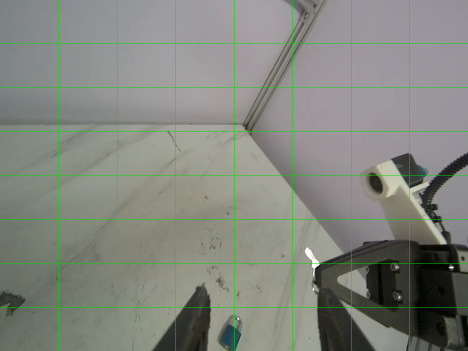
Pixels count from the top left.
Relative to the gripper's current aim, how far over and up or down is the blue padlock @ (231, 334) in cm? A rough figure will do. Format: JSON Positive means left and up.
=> {"left_cm": 5, "up_cm": -27}
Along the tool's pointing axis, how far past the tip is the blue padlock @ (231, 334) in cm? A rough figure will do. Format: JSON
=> {"result_cm": 14}
